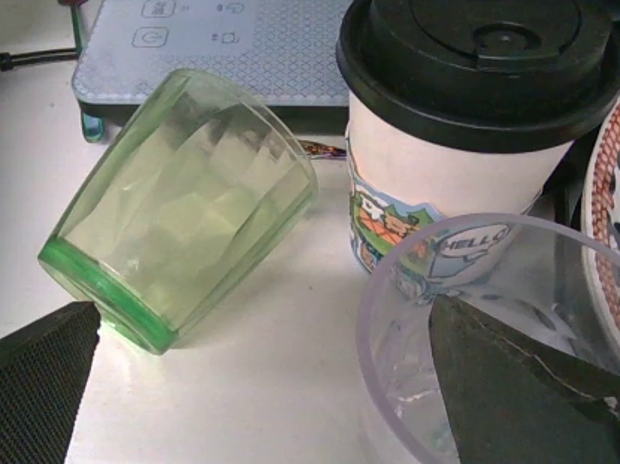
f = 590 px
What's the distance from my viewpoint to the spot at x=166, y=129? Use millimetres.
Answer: Estimated at 211 mm.
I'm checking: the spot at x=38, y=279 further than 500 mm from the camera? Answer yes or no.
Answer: No
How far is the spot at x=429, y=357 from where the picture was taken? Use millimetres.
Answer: Around 243 mm.
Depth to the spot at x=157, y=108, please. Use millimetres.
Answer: Approximately 216 mm.
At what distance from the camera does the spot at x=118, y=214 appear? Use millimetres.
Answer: 202 mm from the camera.
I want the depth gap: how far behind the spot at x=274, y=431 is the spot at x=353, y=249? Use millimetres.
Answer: Just about 49 mm.
